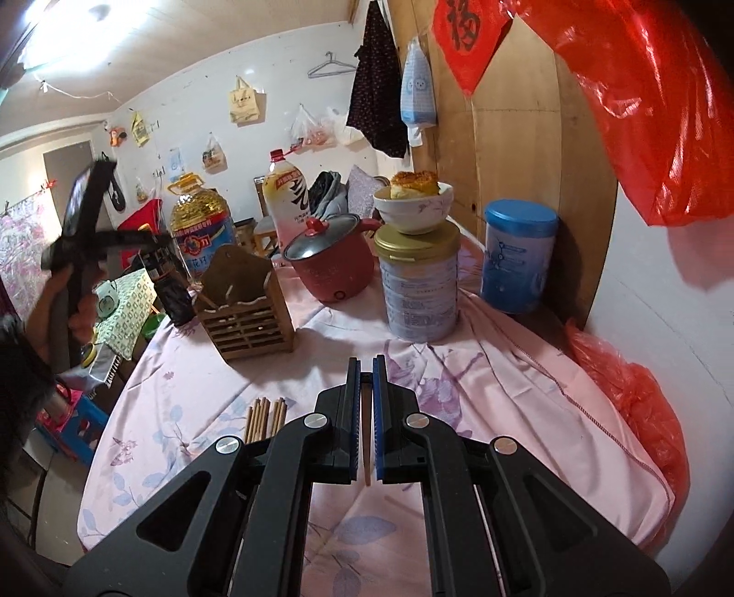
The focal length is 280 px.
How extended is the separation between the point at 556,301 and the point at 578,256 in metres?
0.110

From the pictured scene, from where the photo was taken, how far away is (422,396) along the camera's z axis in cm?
36.9

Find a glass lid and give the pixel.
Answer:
(325, 239)

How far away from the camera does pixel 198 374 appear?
1.500 ft

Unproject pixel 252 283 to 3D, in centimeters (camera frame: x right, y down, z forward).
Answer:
(-19.8, -1.9, 45.6)

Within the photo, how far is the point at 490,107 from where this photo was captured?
488 millimetres

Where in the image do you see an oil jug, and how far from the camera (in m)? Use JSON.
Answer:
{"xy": [201, 225], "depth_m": 0.578}

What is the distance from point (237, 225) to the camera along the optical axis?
7.982 ft

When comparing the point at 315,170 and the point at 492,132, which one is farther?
the point at 315,170

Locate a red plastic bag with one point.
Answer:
(642, 404)

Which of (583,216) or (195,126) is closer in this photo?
(583,216)

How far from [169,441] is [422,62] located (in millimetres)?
1177

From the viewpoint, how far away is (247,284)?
17.91 inches

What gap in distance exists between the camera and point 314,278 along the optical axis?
535 mm

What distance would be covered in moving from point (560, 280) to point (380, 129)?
1060 mm

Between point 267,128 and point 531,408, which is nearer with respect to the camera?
point 531,408

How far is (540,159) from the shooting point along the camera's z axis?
0.397 m

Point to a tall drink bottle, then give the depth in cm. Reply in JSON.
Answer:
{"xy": [284, 192], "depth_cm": 58.8}

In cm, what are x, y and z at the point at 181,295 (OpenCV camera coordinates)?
(-46.4, 0.2, 59.3)

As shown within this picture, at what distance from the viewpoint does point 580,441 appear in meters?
0.239

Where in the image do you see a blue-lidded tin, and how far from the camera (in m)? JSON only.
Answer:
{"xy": [519, 257], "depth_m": 0.401}

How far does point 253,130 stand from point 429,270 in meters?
2.498

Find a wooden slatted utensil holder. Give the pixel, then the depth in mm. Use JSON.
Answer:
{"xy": [246, 302], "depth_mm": 423}
